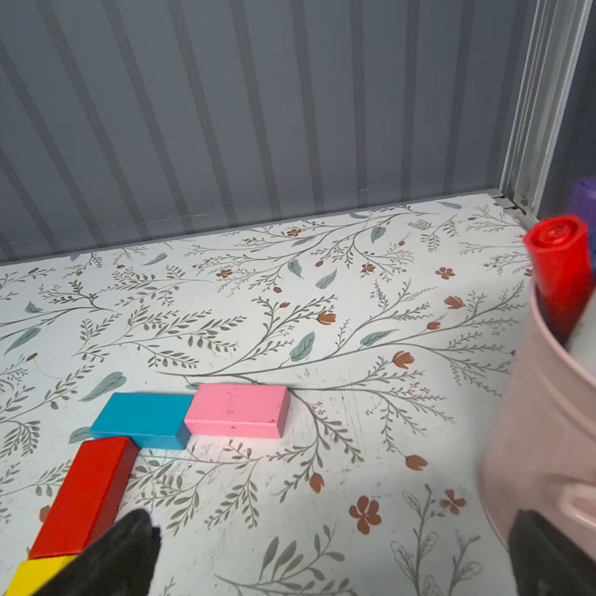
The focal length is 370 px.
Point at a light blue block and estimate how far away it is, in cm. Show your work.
Pixel: (146, 417)
Endpoints: (96, 419), (183, 422)
Span in the image = sqrt((183 - 96)^2 + (422 - 419)^2) = 87 px
True span ≈ 5.7 cm
Depth = focal length * true span / span in the image = 370 * 5.7 / 87 = 24.2 cm
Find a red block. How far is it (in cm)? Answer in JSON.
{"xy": [80, 517], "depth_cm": 19.0}
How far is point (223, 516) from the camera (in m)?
0.201
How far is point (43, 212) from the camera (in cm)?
44.2
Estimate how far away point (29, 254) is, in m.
0.471
